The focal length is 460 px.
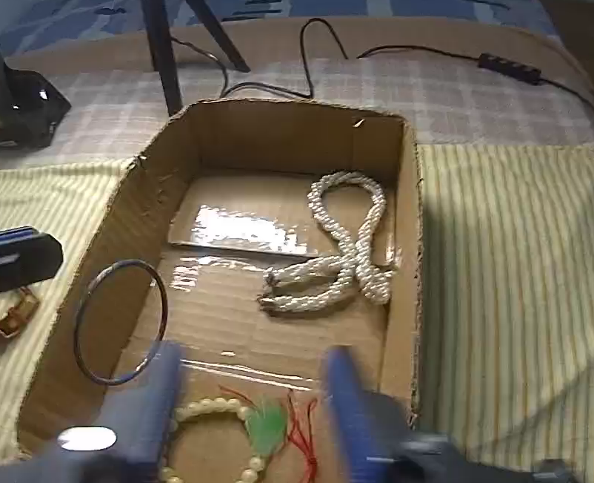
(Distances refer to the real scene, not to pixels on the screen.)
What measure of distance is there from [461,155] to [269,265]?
0.597 feet

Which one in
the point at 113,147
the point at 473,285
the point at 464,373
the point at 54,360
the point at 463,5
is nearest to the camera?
the point at 54,360

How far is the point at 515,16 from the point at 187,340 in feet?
1.981

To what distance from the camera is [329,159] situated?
0.328 metres

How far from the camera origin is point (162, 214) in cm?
31.0

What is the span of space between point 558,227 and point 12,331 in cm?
40.0

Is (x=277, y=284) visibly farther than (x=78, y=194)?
No

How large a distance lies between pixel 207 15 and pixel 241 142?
0.572ft

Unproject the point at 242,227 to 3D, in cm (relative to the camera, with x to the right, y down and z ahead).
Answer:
(-3.8, -1.0, 31.6)

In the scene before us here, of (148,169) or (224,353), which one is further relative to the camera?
(148,169)

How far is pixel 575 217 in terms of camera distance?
296 mm

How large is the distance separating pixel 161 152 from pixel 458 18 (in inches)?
17.72

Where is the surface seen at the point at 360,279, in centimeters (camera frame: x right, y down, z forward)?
(3.8, 2.3, 27.2)

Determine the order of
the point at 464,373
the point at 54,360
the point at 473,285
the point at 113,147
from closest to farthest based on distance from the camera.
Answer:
the point at 54,360, the point at 464,373, the point at 473,285, the point at 113,147

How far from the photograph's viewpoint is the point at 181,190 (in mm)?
333

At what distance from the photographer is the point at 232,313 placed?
27.7cm

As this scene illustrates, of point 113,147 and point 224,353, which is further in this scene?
point 113,147

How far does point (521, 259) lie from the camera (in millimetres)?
284

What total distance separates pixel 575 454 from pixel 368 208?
8.43 inches

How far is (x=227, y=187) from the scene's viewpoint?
0.339 m

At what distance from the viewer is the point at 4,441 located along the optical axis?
231 millimetres

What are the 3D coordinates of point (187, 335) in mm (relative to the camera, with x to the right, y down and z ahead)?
(-67, 58, 270)

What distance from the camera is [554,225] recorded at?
0.968ft
